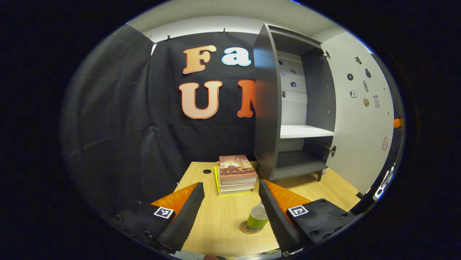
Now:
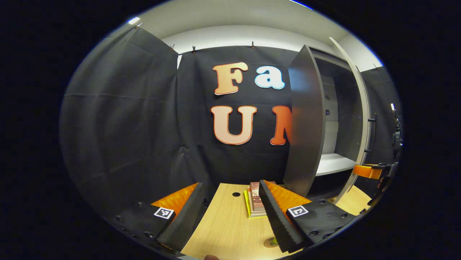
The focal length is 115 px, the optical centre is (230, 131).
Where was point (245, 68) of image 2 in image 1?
[214, 49]
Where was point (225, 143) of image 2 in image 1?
[193, 117]
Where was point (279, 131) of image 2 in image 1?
[245, 104]
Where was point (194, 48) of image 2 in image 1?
[169, 37]
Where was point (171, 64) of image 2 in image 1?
[146, 51]
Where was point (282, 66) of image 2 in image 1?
[250, 46]
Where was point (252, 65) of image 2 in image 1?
[220, 47]
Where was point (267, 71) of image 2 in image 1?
[234, 51]
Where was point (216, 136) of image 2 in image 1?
[184, 112]
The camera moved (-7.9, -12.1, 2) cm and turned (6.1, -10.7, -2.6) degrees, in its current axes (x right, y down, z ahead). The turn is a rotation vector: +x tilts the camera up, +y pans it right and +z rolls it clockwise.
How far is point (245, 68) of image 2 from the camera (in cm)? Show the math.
In image 1: (214, 49)
Lens distortion: too large to triangulate
Estimated depth ≈ 74.0 cm
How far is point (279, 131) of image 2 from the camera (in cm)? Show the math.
In image 1: (245, 104)
Lens distortion: too large to triangulate
Estimated depth ≈ 73.4 cm
